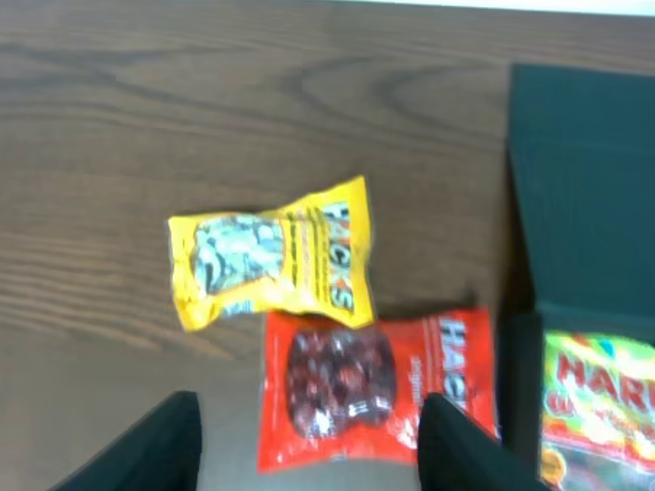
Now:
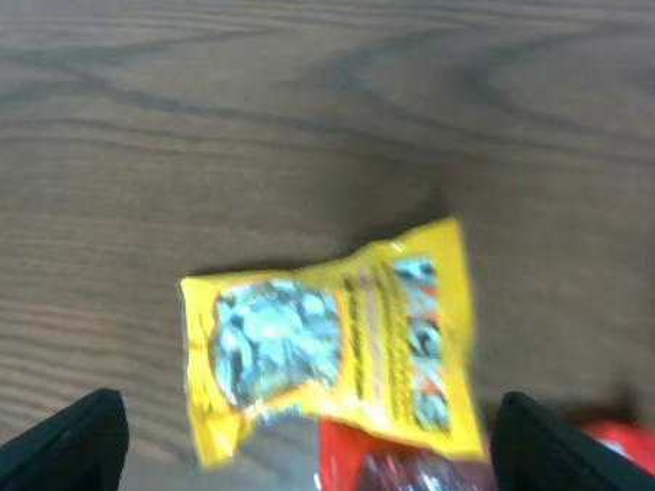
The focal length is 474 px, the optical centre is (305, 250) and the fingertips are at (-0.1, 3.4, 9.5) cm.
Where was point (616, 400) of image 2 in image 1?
[464, 299]
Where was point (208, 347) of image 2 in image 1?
[189, 261]
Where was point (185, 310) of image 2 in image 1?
[171, 238]
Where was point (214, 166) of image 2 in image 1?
[196, 141]
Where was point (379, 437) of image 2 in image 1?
[307, 313]
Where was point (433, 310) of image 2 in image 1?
[346, 237]
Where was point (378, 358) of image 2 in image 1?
[308, 262]
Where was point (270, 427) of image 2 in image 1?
[231, 319]
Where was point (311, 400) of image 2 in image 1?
[261, 289]
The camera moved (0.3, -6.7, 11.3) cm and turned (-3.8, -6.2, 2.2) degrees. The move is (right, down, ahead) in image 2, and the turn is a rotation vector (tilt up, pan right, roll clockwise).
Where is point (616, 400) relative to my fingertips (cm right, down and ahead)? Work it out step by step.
Same point in image 1: (464, 299)
Lens distortion: small
With the camera's turn undone = (464, 299) rotated by (3.8, 6.2, -2.2) degrees = (524, 261)
Disparity in y = 261 − 400 = -139 px
Pixels from centre = 261 − 250 = 11 px
Depth = (focal length × move down − pixels from centre × move ahead) / disparity = (474 × (-6.7) − 11 × 11.3) / (-139) = (-3175.8 − 124.3) / (-139) = -3300.1 / (-139) = 23.7 cm
Right of the camera ≈ 15.8 cm
Down from the camera ≈ 7.6 cm
From the fingertips = (right, down, depth) − fingertips = (15.8, 7.6, 23.7) − (-0.1, 3.4, 9.5) = (15.9, 4.2, 14.2) cm
Between the fingers? no
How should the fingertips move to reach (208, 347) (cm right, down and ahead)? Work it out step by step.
Same point in image 1: (189, 261)
Lens distortion: small
With the camera's turn undone = (189, 261) rotated by (3.8, 6.2, -2.2) degrees = (242, 233)
Disparity in y = 233 − 347 = -114 px
Pixels from centre = 233 − 250 = -17 px
Depth = (focal length × move down − pixels from centre × move ahead) / disparity = (474 × (-6.7) − (-17) × 11.3) / (-114) = (-3175.8 − (-192.1)) / (-114) = -2983.7 / (-114) = 26.2 cm
Right of the camera = (x − centre x) × depth / focal length = (208 − 305) × 26.2 / 474 = -5.4 cm
Down from the camera = (y − centre y) × depth / focal length = (347 − 250) × 26.2 / 474 = 5.4 cm
From the fingertips = (right, down, depth) − fingertips = (-5.4, 5.4, 26.2) − (-0.1, 3.4, 9.5) = (-5.3, 2.0, 16.7) cm
Between the fingers? no
